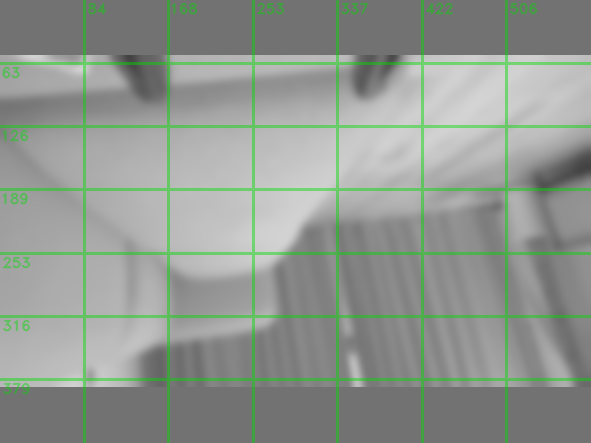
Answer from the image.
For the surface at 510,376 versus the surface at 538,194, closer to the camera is the surface at 538,194.
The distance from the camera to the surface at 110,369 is 2.52 m.
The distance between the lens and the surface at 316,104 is 0.60 m.
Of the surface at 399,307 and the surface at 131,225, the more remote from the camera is the surface at 399,307.
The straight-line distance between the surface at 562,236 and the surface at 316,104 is 2.71 m.
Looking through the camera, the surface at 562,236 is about 2.83 m away.
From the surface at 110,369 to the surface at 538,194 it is 2.67 m.
